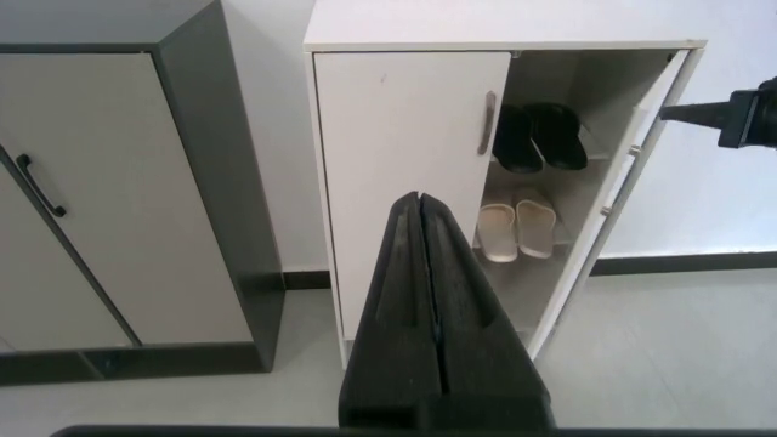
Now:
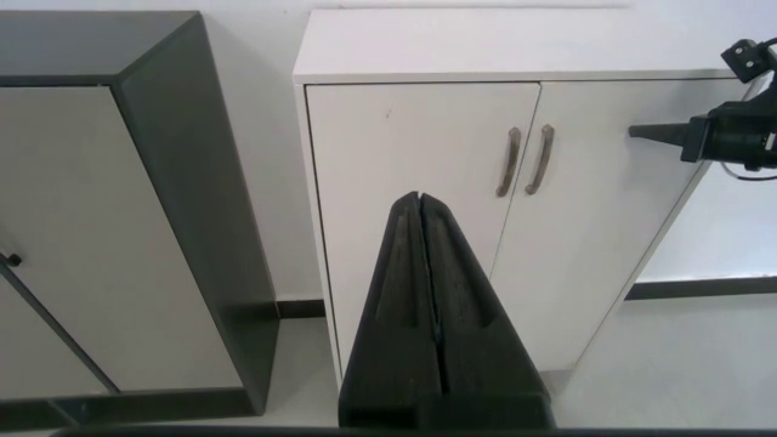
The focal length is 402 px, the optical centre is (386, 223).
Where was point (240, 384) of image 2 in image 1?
[251, 339]
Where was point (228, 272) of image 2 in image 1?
[242, 233]
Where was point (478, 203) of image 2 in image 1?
[462, 162]
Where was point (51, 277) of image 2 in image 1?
[90, 229]
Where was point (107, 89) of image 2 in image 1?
[148, 55]
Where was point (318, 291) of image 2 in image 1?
[323, 263]
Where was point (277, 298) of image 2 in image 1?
[283, 269]
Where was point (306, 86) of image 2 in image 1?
[314, 54]
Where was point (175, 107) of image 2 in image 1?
[200, 78]
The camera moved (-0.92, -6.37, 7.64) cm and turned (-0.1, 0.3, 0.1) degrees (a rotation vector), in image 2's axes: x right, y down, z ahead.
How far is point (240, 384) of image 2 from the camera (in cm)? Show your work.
Same point in image 1: (251, 339)
Lens distortion: small
Without the rotation = (251, 339) rotated by (0.1, -0.3, -0.1) degrees = (249, 339)
Parallax in y = 339 - 384 = -45 px
Pixels from centre = 339 - 223 = 116 px
Depth = (focal length * move down - pixels from centre * move ahead) / parallax = (402 * (-6.37) - 116 * 7.64) / (-45) = (-2560.74 - 886.24) / (-45) = -3446.98 / (-45) = 76.6 cm
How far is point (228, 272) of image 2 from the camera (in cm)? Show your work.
Same point in image 1: (242, 233)
Lens distortion: small
Without the rotation = (242, 233) rotated by (0.1, -0.3, -0.1) degrees = (240, 233)
Parallax in y = 233 - 272 = -39 px
Pixels from centre = 233 - 223 = 10 px
Depth = (focal length * move down - pixels from centre * move ahead) / parallax = (402 * (-6.37) - 10 * 7.64) / (-39) = (-2560.74 - 76.4) / (-39) = -2637.14 / (-39) = 67.6 cm
